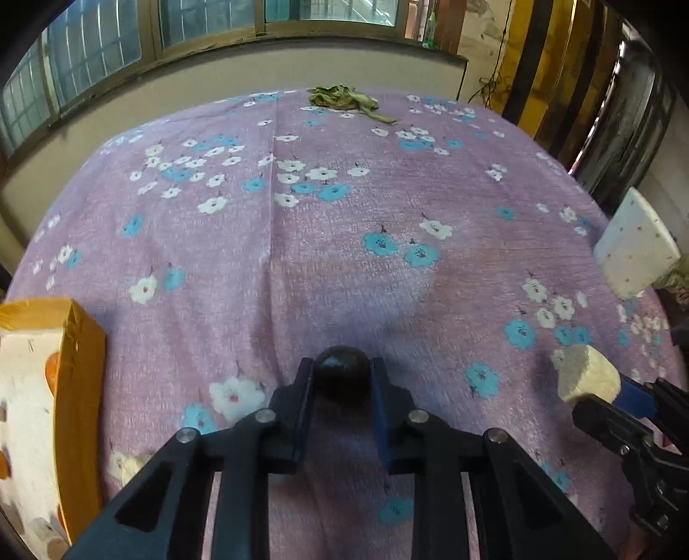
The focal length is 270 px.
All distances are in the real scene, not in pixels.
The vector from pixel (117, 237) to pixel (280, 157) has a length of 0.178 metres.
The 3D distance between pixel (486, 286) and pixel (478, 175) comes to 0.164 metres.
The segment joining pixel (270, 287) and pixel (529, 288) has a length of 0.186 metres.
Pixel (117, 237) appears at a camera distance of 0.173 metres.
Between pixel (486, 286) and pixel (534, 406), the one that lies farther from the camera is pixel (486, 286).
In camera coordinates, pixel (529, 288) has a depth of 0.166 metres.
The distance between the lens and pixel (478, 175) is 0.246 metres.
